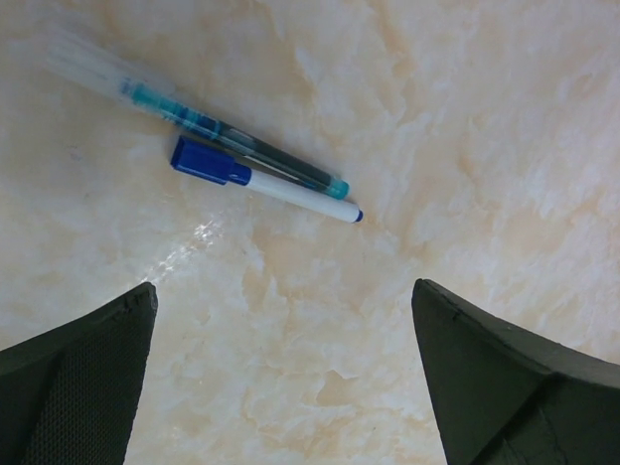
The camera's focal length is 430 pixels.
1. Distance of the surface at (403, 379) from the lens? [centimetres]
32.7 centimetres
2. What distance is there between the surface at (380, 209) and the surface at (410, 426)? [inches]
8.4 inches
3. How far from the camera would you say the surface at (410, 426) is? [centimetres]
36.1 centimetres
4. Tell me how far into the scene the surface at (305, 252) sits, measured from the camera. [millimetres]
234 millimetres
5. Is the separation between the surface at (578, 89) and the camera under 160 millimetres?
no
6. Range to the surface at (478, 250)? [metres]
0.306 metres
